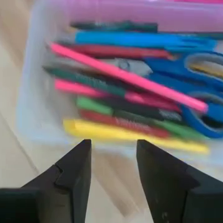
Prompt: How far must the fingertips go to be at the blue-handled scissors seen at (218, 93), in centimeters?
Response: Around 12 cm.

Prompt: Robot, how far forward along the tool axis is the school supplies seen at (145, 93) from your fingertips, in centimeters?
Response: Around 8 cm.

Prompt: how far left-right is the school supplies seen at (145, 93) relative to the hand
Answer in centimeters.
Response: Right by 3 cm.

